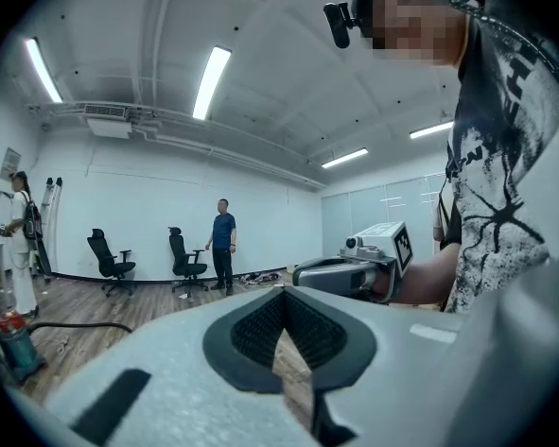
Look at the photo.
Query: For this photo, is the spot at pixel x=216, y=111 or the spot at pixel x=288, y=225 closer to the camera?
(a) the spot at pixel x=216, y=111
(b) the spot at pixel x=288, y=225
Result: a
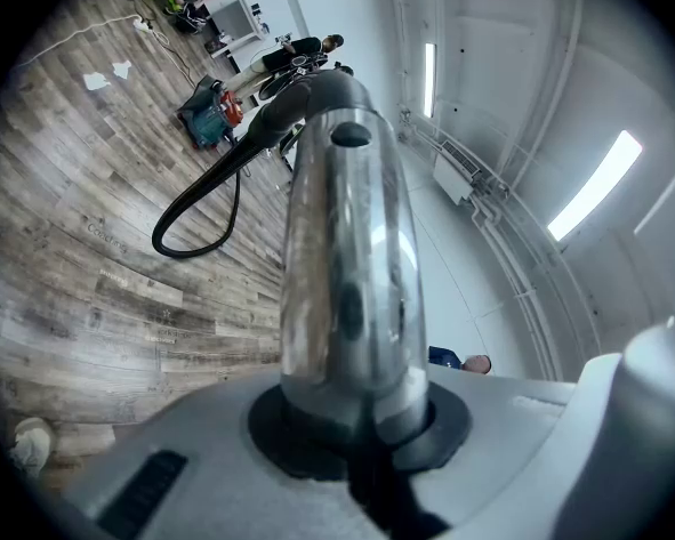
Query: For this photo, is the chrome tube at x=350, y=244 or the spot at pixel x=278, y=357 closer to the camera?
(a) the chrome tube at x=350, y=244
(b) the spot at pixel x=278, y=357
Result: a
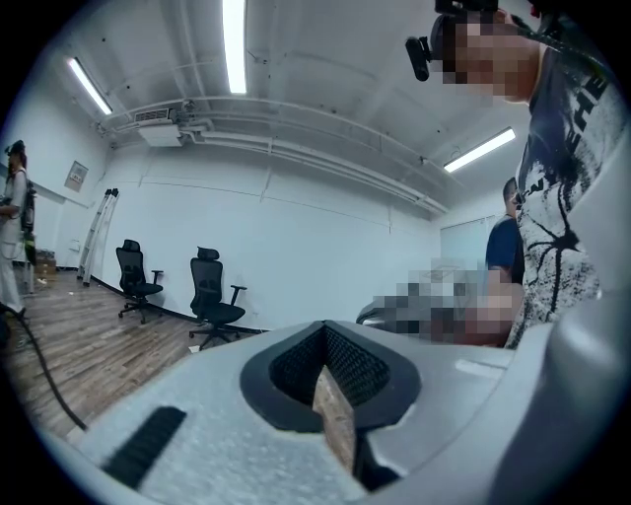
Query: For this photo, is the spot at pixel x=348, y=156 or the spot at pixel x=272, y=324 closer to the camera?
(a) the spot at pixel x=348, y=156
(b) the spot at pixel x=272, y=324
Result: b
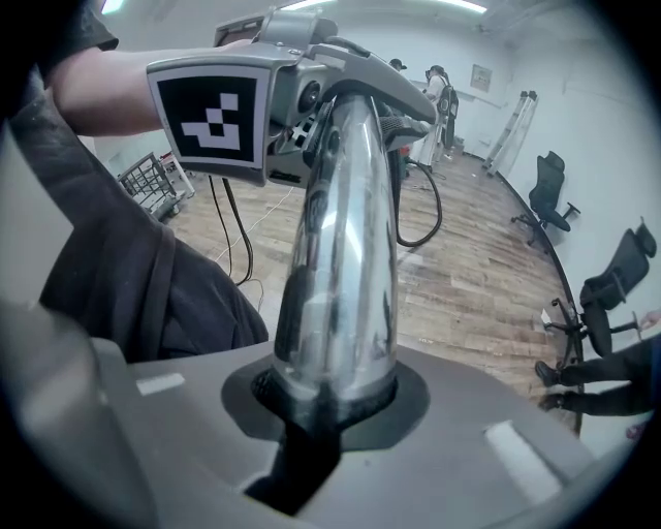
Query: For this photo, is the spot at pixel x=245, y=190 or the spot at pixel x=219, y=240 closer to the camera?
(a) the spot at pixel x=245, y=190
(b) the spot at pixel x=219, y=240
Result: b
